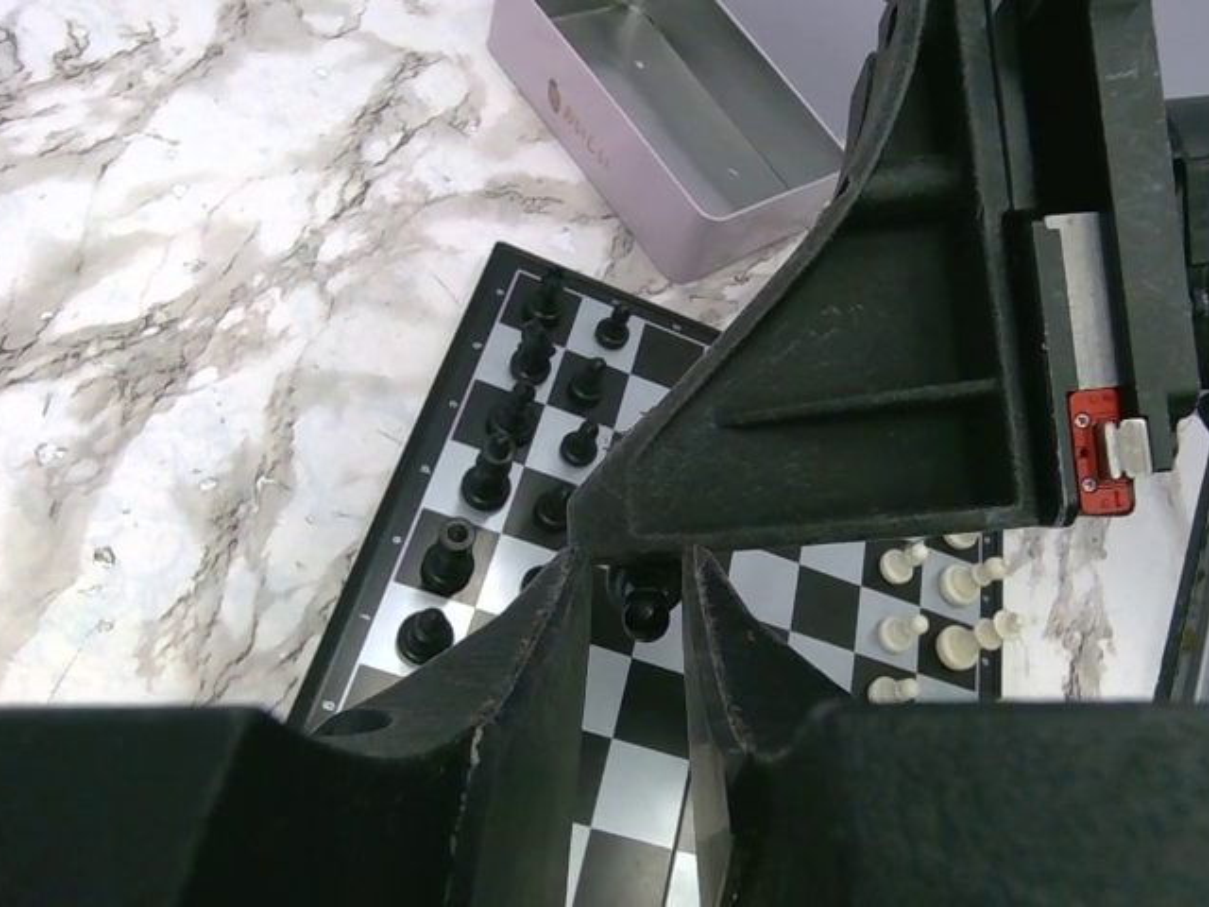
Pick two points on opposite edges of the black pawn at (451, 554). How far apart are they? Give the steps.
Actual span ~ 2.8 cm
Opposite edges: (441, 593), (460, 520)
Apparent span = sqrt((460 - 441)**2 + (593 - 520)**2) = 75 px
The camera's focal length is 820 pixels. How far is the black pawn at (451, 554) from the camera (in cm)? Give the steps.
Distance = focal length * actual span / apparent span = 820 * 2.8 / 75 = 30.6 cm
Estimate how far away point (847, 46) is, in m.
0.541
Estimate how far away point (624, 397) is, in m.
0.371
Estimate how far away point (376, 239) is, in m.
0.381
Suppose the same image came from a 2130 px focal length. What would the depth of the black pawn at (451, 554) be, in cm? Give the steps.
Distance = focal length * actual span / apparent span = 2130 * 2.8 / 75 = 79.5 cm
